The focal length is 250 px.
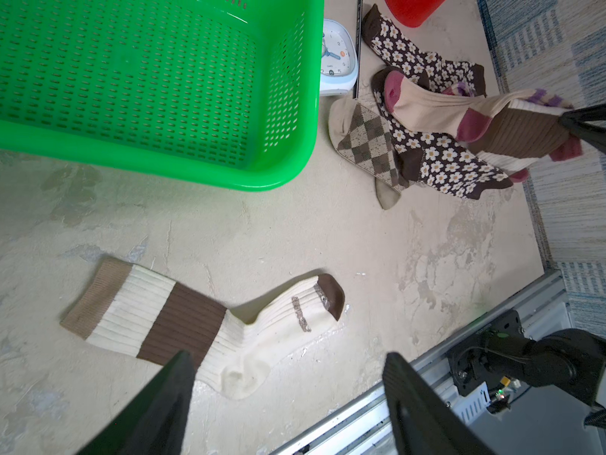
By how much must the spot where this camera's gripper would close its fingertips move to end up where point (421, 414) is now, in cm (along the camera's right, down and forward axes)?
(3.4, -0.1, -2.6)

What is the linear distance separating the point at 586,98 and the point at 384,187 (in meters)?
0.465

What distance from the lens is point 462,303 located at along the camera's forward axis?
1.468 ft

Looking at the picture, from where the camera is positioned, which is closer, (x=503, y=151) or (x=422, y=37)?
(x=503, y=151)

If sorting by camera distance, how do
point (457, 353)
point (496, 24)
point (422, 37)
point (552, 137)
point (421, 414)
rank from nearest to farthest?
point (421, 414) < point (552, 137) < point (457, 353) < point (422, 37) < point (496, 24)

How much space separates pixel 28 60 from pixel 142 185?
0.474 ft

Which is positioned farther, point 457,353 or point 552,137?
point 457,353

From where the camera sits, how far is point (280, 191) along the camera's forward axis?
1.068 feet

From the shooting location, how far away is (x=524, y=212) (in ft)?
1.825

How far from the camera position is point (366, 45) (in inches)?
16.21

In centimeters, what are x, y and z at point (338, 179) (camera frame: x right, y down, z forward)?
(4.9, -6.6, 36.5)

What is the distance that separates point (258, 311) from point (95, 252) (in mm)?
174

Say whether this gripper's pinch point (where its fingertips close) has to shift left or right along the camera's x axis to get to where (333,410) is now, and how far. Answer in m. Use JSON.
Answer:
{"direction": "right", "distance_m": 0.041}

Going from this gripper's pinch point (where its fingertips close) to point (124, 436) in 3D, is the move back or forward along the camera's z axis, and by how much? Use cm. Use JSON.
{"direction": "back", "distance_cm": 3.6}

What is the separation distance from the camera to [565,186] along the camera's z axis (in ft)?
1.810

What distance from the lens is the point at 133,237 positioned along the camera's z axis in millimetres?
255

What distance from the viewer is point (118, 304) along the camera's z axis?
0.798ft

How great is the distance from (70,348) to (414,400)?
11.57 inches

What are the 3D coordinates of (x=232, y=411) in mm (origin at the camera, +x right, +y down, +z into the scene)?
(-77, 188, 281)

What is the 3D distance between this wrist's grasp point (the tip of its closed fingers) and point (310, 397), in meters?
0.268

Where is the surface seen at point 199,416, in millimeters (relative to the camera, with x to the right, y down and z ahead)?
(-109, 184, 267)

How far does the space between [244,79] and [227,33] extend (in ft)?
0.191

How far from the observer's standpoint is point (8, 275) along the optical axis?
21.4 cm

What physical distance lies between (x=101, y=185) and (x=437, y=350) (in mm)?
498

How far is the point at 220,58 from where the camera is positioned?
0.306m

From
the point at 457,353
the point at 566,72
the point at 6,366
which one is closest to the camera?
the point at 6,366

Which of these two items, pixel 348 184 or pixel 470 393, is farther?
pixel 470 393
